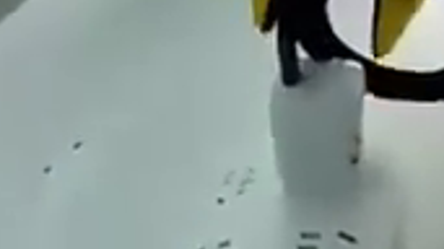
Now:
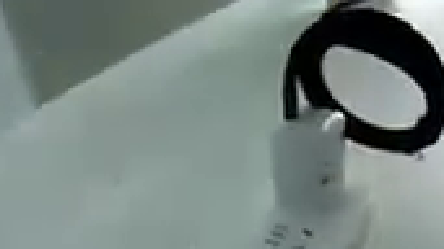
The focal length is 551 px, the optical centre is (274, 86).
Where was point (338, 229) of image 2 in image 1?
[377, 220]
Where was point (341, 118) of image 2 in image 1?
[358, 68]
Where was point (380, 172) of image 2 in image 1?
[389, 116]
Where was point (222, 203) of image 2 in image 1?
[191, 188]
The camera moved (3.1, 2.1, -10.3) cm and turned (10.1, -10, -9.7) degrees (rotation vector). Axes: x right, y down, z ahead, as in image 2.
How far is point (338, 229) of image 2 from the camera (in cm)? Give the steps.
Same point in image 1: (377, 220)
Lens distortion: too large to triangulate
Depth ≈ 29.1 cm
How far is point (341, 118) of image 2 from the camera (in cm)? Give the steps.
Same point in image 1: (358, 68)
Lens distortion: small
With the camera's turn undone = (358, 68) rotated by (-10.1, 10, 9.7) degrees = (455, 191)
Disparity in x = 455 - 341 = 114 px
Pixels from centre = 455 - 274 = 181 px
Depth = (focal length * move right - pixels from centre * move ahead) / disparity = (551 * 3.1 - 181 * (-10.3)) / 114 = (1708.1 - (-1864.3)) / 114 = 3572.4 / 114 = 31.3 cm
